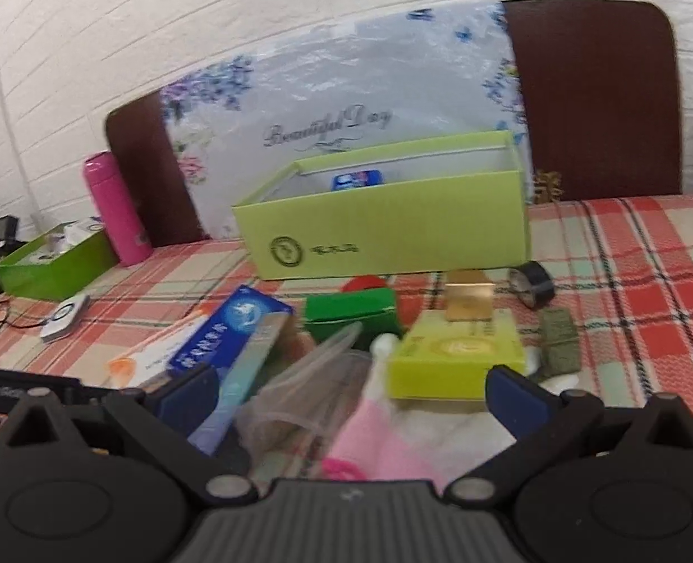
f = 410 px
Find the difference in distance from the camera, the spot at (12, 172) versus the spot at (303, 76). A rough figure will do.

By about 305 millimetres.

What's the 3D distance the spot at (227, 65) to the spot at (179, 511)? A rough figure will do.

Around 564 millimetres, point to point.

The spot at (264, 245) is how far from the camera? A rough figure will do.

The camera is 421 millimetres from the spot at (264, 245).

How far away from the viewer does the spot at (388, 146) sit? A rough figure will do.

483 millimetres.

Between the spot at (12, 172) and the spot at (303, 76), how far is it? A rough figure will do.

Approximately 852 millimetres.

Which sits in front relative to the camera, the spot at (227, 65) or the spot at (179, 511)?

The spot at (179, 511) is nearer.

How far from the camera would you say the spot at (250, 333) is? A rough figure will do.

328 millimetres, roughly.

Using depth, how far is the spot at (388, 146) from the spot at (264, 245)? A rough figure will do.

The distance is about 194 millimetres.

